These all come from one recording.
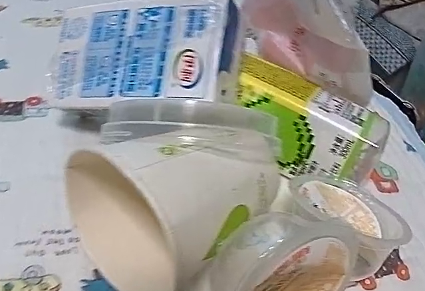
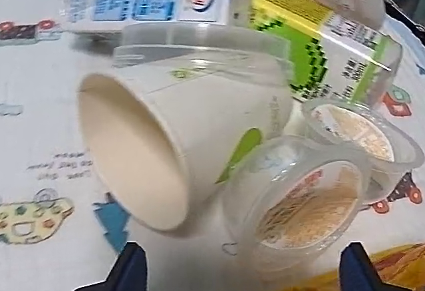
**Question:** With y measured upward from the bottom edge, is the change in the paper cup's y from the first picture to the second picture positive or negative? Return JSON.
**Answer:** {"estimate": "positive"}

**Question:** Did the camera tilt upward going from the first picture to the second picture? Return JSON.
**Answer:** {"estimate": "no"}

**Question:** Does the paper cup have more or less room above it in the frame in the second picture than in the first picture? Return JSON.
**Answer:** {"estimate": "less"}

